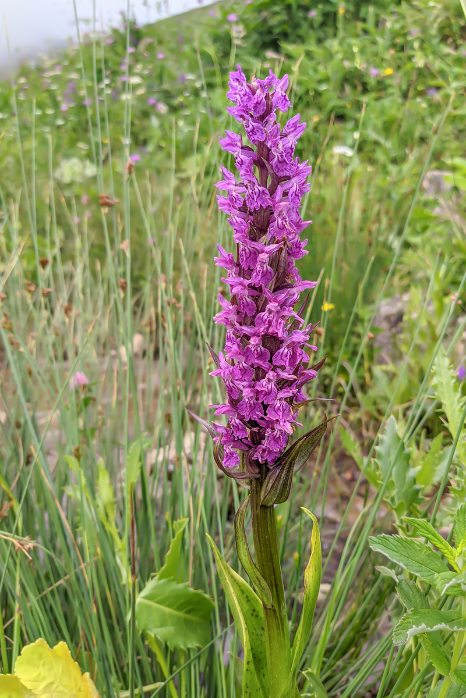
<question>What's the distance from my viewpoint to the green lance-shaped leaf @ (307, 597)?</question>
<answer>9.3 inches</answer>
